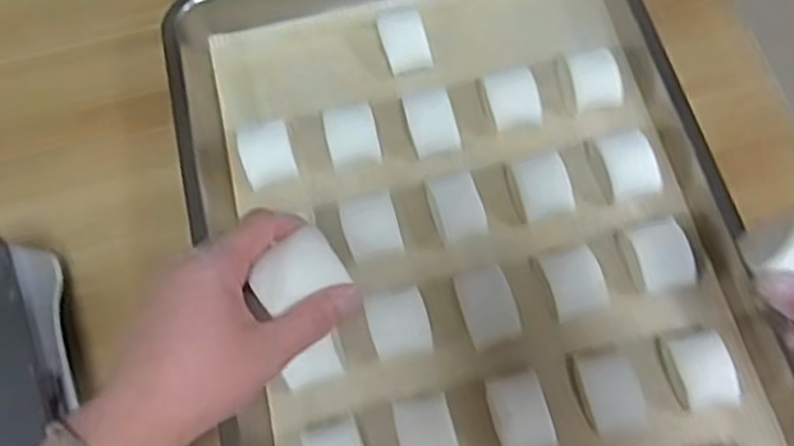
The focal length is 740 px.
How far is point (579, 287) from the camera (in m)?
0.548
